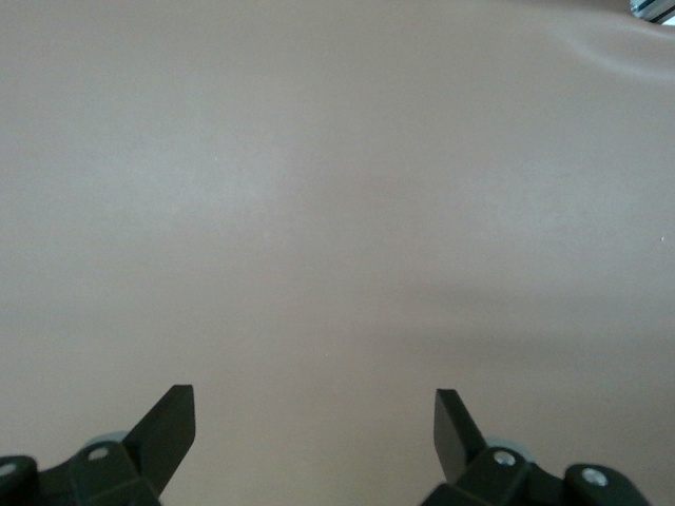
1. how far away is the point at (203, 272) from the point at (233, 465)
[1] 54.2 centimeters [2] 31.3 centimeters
2
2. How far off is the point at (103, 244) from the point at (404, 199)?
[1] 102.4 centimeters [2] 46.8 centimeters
2
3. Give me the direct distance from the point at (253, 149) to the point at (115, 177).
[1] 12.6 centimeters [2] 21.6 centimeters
2
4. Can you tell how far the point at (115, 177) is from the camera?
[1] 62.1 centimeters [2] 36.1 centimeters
1
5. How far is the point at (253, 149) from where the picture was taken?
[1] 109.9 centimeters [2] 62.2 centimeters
2
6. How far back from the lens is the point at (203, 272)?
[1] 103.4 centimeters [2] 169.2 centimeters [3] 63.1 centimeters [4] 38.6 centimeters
3
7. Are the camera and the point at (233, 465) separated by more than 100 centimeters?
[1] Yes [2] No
2
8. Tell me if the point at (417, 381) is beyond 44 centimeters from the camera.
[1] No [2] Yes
2
